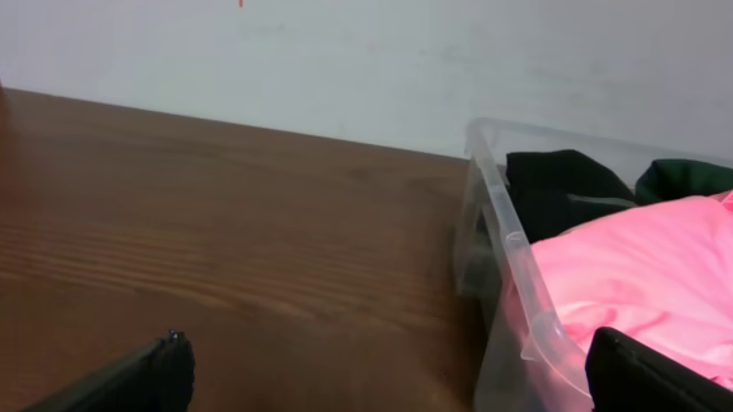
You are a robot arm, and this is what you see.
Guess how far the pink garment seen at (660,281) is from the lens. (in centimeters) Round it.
That's 21 centimeters.
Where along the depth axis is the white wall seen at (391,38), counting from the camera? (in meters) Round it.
I'd say 0.55 meters.
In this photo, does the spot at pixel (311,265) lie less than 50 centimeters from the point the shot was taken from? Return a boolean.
true
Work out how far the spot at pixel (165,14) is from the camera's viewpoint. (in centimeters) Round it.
The camera is 55 centimeters from the spot at pixel (165,14).
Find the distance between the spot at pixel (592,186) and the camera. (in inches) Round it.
Somewhere near 12 inches.
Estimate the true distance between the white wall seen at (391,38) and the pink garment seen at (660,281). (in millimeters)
Just about 443 millimeters.
